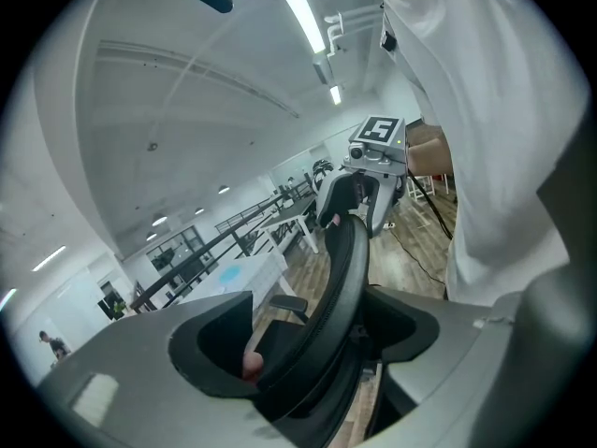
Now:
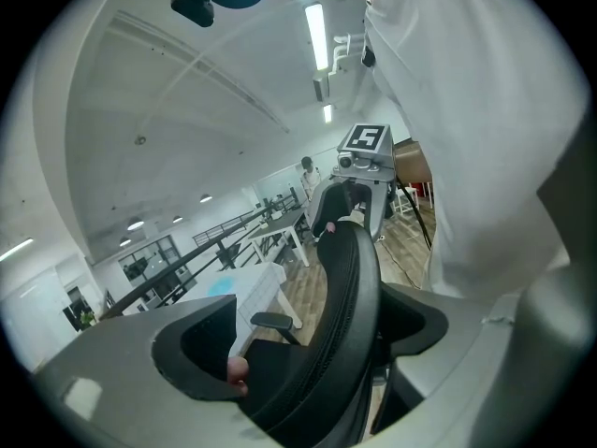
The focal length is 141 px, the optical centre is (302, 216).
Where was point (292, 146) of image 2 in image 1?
[303, 130]
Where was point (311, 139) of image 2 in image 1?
[322, 122]
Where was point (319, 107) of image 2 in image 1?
[326, 89]
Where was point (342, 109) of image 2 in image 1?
[352, 89]
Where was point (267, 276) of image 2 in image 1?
[268, 265]
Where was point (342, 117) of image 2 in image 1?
[353, 96]
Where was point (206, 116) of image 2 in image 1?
[212, 113]
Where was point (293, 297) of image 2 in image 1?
[300, 283]
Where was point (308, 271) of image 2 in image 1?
[316, 258]
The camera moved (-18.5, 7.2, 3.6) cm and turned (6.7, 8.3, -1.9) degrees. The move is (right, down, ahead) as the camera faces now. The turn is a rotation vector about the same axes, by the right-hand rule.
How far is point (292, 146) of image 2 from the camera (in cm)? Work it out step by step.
Same point in image 1: (303, 130)
Lens distortion: too large to triangulate
Depth ~ 484.5 cm
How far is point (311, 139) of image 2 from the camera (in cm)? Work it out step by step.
Same point in image 1: (322, 122)
Lens distortion: too large to triangulate
Depth ~ 470.3 cm
